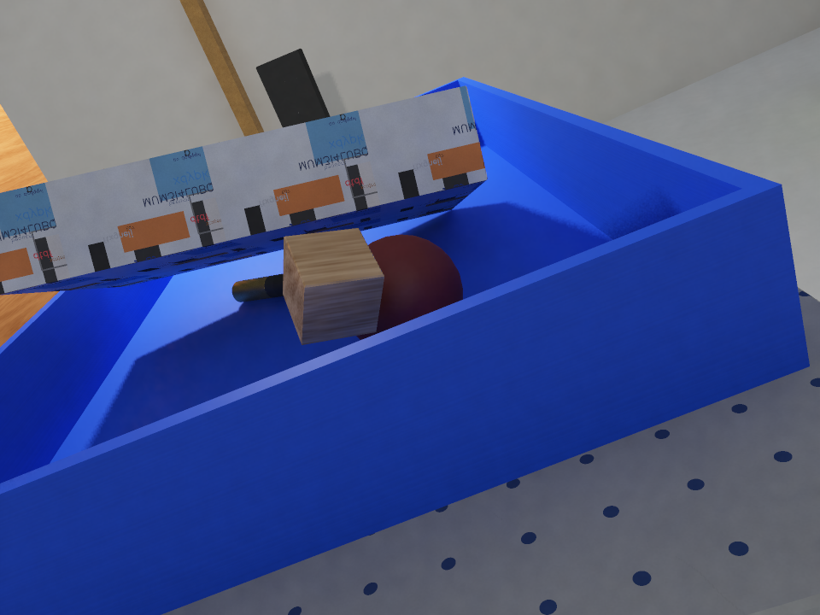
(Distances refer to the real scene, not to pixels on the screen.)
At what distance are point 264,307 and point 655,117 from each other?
10.970 ft

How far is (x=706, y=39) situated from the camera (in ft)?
12.065

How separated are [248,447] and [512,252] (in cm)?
26.2

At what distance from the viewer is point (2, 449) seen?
1.293ft

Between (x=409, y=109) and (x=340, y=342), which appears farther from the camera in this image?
(x=340, y=342)

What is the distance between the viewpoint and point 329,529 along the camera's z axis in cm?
26.0

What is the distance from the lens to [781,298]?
24.2 cm

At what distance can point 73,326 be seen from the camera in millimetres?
519

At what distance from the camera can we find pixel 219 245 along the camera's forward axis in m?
0.404

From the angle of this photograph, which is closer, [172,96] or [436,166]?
[436,166]

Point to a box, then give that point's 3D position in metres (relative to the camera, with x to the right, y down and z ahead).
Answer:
[241, 196], at (-0.097, -0.064, 0.386)

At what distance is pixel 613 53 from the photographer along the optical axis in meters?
3.592

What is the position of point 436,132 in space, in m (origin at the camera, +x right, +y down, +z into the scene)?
(0.016, -0.101, 0.388)

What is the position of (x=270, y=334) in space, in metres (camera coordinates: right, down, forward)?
(-0.101, 0.019, 0.486)

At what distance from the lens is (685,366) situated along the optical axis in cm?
24.9

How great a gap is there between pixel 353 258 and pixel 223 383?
18.0 cm

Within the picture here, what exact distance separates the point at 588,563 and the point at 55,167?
353.8 centimetres

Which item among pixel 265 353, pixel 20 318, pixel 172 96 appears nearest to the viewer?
pixel 265 353
